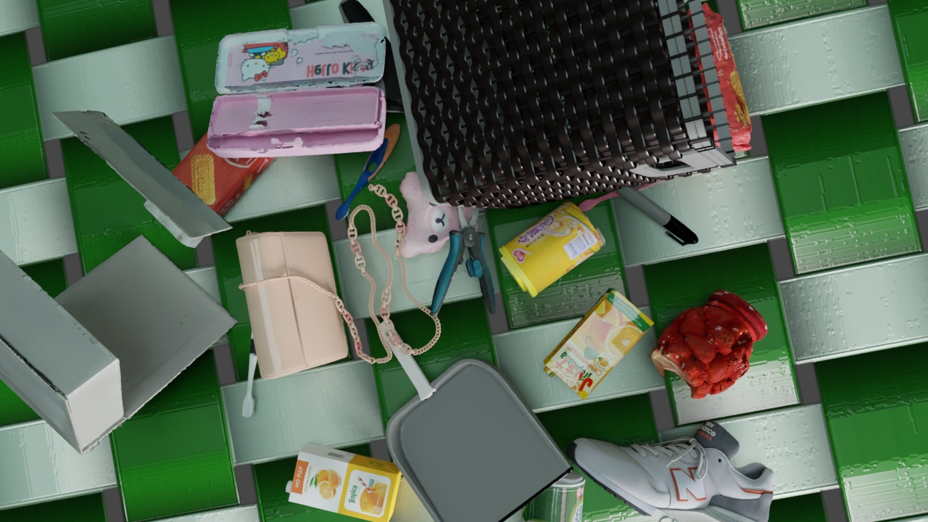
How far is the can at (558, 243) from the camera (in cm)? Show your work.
Endpoints: (512, 277), (590, 221)
Real size ≈ 10.8 cm
Apparent size = √((590 − 512)² + (277 − 221)²) = 96 px
Focal length ≈ 670 px
Depth = focal length × real size ÷ apparent size = 670 × 10.8 ÷ 96 = 75.4 cm
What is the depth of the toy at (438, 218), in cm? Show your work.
Endpoints: (411, 171), (411, 258)
Real size ≈ 10.0 cm
Apparent size = 258 − 171 = 87 px
Depth = focal length × real size ÷ apparent size = 670 × 10.0 ÷ 87 = 77.0 cm
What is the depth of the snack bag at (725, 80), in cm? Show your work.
Endpoints: (708, 4), (743, 155)
Real size ≈ 17.2 cm
Apparent size = √((743 − 708)² + (155 − 4)²) = 155 px
Depth = focal length × real size ÷ apparent size = 670 × 17.2 ÷ 155 = 74.3 cm
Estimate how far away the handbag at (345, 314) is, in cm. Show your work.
Endpoints: (244, 292), (382, 185)
Real size ≈ 18.8 cm
Apparent size = √((382 − 244)² + (292 − 185)²) = 175 px
Depth = focal length × real size ÷ apparent size = 670 × 18.8 ÷ 175 = 72.0 cm
